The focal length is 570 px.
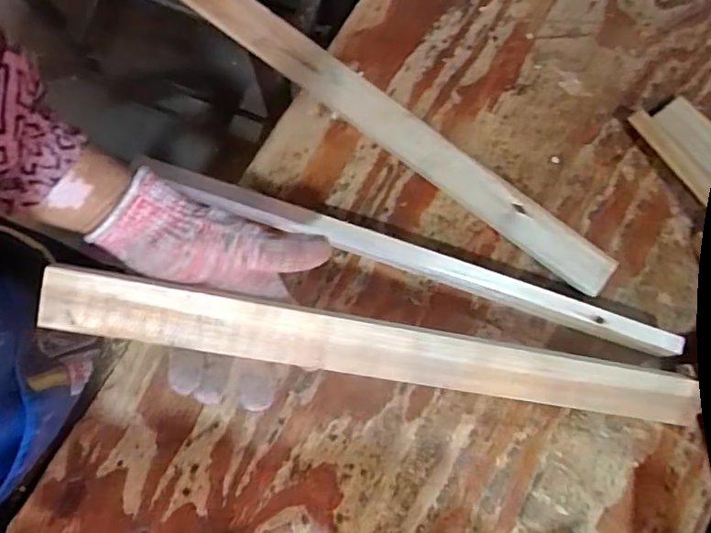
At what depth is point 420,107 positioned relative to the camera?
547 millimetres

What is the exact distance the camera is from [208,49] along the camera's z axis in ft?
4.14

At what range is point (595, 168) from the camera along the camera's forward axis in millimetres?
543

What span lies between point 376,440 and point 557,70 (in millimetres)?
396

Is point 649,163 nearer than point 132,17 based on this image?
Yes

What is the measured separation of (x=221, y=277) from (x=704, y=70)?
51.3 centimetres

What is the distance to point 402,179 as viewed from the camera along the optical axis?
53.6 cm

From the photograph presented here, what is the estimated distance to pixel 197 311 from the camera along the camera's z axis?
38.0 centimetres

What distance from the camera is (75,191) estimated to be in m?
0.34

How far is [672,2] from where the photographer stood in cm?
58.1

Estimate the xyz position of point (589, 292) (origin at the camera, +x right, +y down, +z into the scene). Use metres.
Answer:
(0.207, 0.023, 0.501)

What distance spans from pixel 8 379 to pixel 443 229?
364 millimetres

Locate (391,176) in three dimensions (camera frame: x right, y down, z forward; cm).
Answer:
(3.4, -8.6, 53.7)

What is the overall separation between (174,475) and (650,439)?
1.352 ft

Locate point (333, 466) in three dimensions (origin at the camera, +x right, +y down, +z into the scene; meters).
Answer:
(-0.018, 0.171, 0.483)

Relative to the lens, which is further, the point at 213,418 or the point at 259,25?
the point at 259,25

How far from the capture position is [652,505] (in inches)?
19.03

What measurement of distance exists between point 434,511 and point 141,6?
1197 millimetres

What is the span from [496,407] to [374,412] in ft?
0.35

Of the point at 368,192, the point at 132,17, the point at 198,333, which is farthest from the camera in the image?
the point at 132,17

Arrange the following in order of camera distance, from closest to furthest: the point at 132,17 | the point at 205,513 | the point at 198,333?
1. the point at 198,333
2. the point at 205,513
3. the point at 132,17

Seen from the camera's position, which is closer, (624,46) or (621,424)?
(621,424)

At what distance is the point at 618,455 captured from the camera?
49.0 cm
